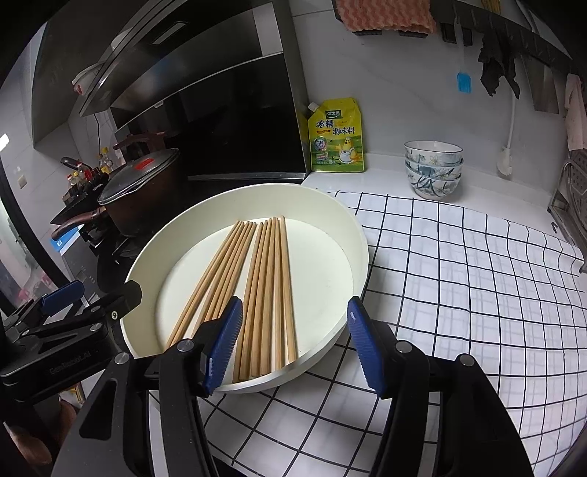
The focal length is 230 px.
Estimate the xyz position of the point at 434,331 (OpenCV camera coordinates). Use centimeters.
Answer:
(15.5, 9.0, 20.3)

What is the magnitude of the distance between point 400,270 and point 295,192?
0.182 meters

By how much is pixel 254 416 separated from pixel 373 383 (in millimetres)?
168

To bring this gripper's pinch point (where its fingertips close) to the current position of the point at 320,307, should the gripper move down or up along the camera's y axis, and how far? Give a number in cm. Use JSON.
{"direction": "down", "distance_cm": 2.4}

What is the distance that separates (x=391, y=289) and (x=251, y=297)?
168 mm

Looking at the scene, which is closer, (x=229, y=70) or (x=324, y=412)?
(x=324, y=412)

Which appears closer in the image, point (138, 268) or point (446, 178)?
point (138, 268)

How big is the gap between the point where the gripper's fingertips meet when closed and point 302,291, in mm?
121

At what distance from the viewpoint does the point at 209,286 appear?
10.95 inches

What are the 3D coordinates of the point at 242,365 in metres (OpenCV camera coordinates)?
(-0.051, 0.111, 0.192)

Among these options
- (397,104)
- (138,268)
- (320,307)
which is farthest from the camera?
(397,104)

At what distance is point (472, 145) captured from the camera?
1.127 ft

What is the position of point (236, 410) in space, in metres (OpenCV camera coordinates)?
(-0.059, 0.160, 0.179)

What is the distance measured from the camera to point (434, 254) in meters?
0.281

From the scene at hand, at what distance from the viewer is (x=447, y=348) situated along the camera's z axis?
18.5 cm

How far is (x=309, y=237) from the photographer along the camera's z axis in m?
0.313

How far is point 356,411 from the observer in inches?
6.42

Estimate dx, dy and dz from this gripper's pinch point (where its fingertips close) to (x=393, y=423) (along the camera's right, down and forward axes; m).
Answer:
(0.024, 0.009, -0.088)

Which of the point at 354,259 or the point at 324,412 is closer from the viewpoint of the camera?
the point at 324,412

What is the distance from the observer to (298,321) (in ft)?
0.732

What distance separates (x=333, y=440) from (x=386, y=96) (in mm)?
575

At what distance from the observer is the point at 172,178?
0.344m

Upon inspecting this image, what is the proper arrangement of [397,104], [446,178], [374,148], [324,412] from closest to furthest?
[324,412]
[446,178]
[397,104]
[374,148]

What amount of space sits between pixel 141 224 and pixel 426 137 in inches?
23.68

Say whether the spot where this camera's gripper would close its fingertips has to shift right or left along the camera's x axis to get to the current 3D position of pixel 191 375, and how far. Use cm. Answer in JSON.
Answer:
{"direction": "left", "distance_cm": 3.7}

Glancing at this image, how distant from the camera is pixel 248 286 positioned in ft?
0.864

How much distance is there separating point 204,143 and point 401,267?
1.946ft
